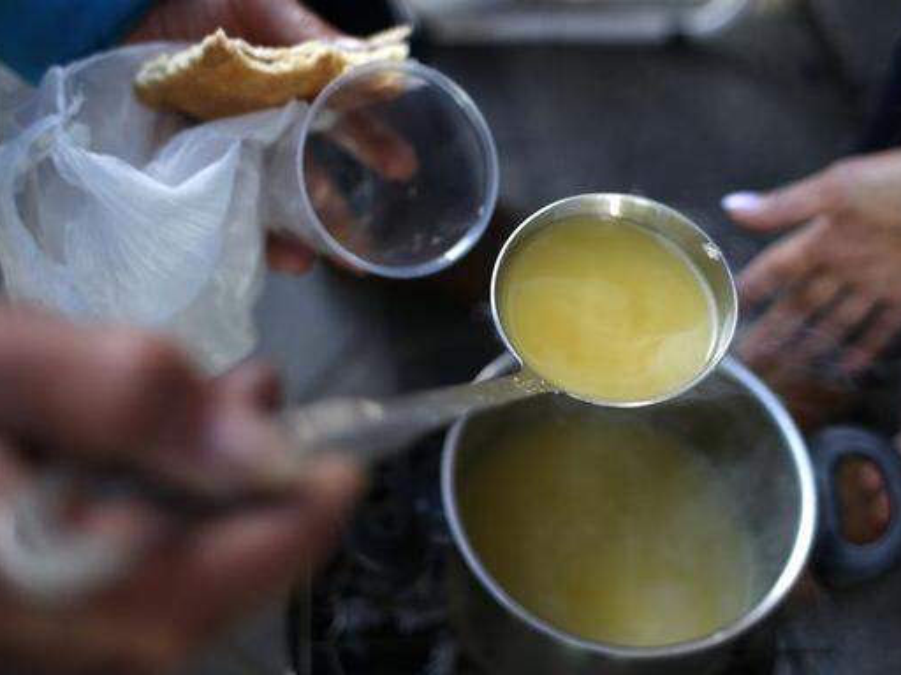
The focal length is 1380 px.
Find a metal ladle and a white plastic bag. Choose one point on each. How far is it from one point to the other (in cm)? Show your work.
Metal ladle: pixel (331, 420), depth ≈ 42.8 cm
White plastic bag: pixel (132, 206), depth ≈ 63.4 cm
Offset across the image ≈ 14.8 cm
Depth offset = 63.4 - 42.8 = 20.6 cm
Distance = √(offset across the image² + depth offset²) = √(14.8² + 20.6²) = 25.4 cm
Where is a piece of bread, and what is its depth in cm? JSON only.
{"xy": [254, 72], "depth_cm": 64.2}
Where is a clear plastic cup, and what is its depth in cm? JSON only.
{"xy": [388, 171], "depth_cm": 74.3}
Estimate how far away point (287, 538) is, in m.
0.386
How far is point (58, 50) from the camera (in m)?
0.689
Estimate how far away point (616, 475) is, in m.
0.706
